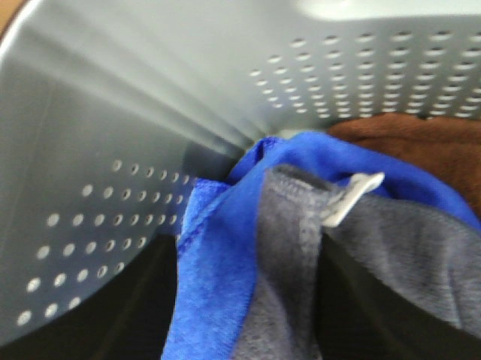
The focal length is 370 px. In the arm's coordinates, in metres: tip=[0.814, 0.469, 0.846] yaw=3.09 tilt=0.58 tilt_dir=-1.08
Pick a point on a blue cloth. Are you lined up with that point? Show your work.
Blue cloth: pixel (214, 271)
Going straight down, the gripper lands at: (251, 255)
Offset right in the picture ≈ -0.016 m
Offset up in the picture ≈ -0.008 m
Picture right, in the arm's axes = (cos(yaw), sin(yaw)) = (cos(3.09), sin(3.09)) = (-0.999, 0.052)
Picture up, in the arm's axes = (-sin(yaw), cos(yaw)) = (-0.052, -0.999)
Move = offset right × picture right + offset up × picture up = -0.016 × (-0.999, 0.052) + (-0.008) × (-0.052, -0.999) = (0.016, 0.007) m
Goal = tip + move = (0.814, 0.469) + (0.016, 0.007) = (0.830, 0.476) m
Distance to move = √(0.016² + 0.007²) = 0.017 m
Lined up (within 0.02 m)? 0.017 < 0.02, so yes
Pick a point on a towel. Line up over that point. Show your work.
Towel: pixel (293, 256)
Going straight down, the gripper lands at: (251, 255)
Offset right in the picture ≈ 0.017 m
Offset up in the picture ≈ 0.001 m
Picture right, in the arm's axes = (cos(yaw), sin(yaw)) = (cos(3.09), sin(3.09)) = (-0.999, 0.052)
Picture up, in the arm's axes = (-sin(yaw), cos(yaw)) = (-0.052, -0.999)
Move = offset right × picture right + offset up × picture up = 0.017 × (-0.999, 0.052) + 0.001 × (-0.052, -0.999) = (-0.017, 0.000) m
Goal = tip + move = (0.814, 0.469) + (-0.017, 0.000) = (0.797, 0.469) m
Distance to move = √((-0.017)² + 0.000²) = 0.017 m
Lined up before moving (within 0.02 m)? 0.017 < 0.02, so yes
